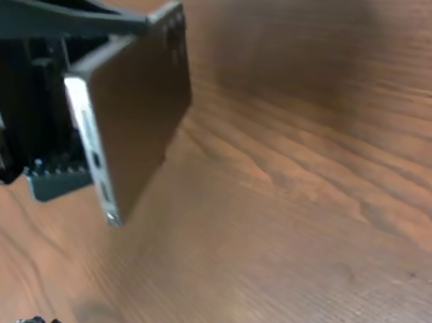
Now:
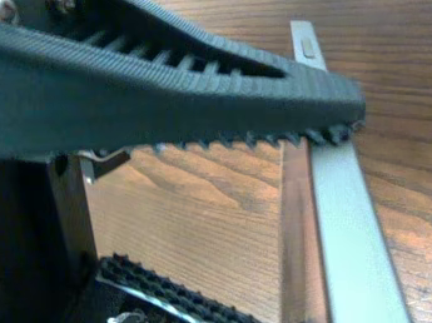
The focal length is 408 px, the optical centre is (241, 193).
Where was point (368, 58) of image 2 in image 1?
[402, 59]
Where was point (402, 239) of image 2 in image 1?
[402, 227]
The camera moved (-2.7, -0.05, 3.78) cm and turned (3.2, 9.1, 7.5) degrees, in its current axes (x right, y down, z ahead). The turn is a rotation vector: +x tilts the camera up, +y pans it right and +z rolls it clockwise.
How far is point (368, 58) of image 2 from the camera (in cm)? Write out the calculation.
In image 1: (402, 59)
Lens distortion: small
With the camera's turn undone = (402, 59) rotated by (-3.2, -9.1, -7.5) degrees = (313, 75)
Disparity in x = 313 - 368 = -55 px
Pixels from centre = 313 - 241 = 72 px
Depth = (focal length × move right - pixels from centre × move ahead) / disparity = (408 × (-2.7) - 72 × 3.78) / (-55) = (-1101.6 - 272.16) / (-55) = -1373.76 / (-55) = 25.0 cm
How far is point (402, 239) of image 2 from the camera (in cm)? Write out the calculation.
In image 1: (402, 227)
Lens distortion: small
With the camera's turn undone = (402, 227) rotated by (-3.2, -9.1, -7.5) degrees = (336, 232)
Disparity in x = 336 - 402 = -66 px
Pixels from centre = 336 - 241 = 95 px
Depth = (focal length × move right - pixels from centre × move ahead) / disparity = (408 × (-2.7) - 95 × 3.78) / (-66) = (-1101.6 - 359.1) / (-66) = -1460.7 / (-66) = 22.1 cm
